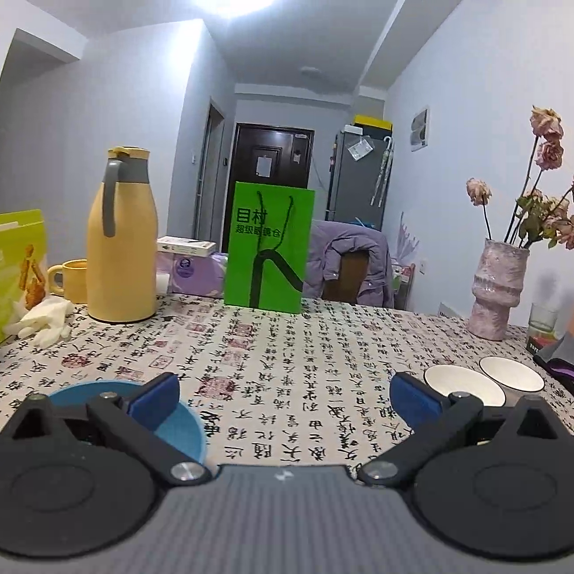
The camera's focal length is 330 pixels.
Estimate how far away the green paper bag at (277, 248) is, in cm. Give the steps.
Real size ≈ 17.2 cm
Endpoints: (229, 243), (307, 252)
Size in the image = sqrt((307 - 229)^2 + (252 - 243)^2) = 79 px
Depth = focal length * real size / size in the image = 330 * 17.2 / 79 = 71.8 cm
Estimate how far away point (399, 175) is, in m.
2.792
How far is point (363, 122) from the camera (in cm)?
312.3
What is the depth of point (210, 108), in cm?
346.5
